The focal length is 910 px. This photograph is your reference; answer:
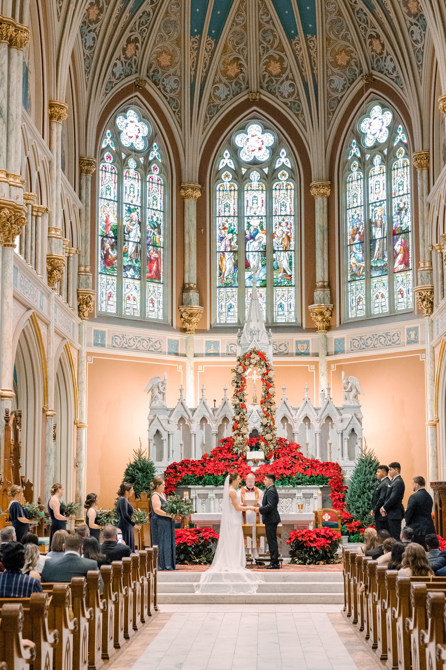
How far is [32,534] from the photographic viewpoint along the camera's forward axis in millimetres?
9057

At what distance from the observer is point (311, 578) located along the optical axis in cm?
1391

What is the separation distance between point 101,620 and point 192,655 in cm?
95

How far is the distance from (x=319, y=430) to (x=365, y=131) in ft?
30.6

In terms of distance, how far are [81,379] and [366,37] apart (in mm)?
12299

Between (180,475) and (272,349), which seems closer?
(180,475)

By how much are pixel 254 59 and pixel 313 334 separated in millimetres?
8292

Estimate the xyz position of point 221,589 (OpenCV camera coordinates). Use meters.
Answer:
(-0.02, 3.72, 13.25)

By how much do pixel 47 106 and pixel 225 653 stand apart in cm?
1470

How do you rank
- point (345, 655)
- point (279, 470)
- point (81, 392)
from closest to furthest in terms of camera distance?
point (345, 655)
point (279, 470)
point (81, 392)

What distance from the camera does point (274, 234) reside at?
2727 cm

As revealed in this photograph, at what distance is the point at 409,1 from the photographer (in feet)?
75.8

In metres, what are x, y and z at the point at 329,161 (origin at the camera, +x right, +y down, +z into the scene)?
(3.15, -5.11, 26.96)

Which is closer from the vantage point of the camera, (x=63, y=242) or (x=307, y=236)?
(x=63, y=242)

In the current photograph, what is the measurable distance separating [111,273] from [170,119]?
5151 mm

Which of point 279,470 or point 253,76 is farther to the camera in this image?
point 253,76

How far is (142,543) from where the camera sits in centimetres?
1839

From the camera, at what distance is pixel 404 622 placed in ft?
23.9

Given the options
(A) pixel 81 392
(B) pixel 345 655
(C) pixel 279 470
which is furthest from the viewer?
(A) pixel 81 392

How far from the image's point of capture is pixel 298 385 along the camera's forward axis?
25.9 metres

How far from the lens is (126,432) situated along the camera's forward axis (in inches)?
961

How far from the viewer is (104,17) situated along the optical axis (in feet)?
79.3

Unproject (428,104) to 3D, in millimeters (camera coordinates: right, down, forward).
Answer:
(5297, -5952, 23599)
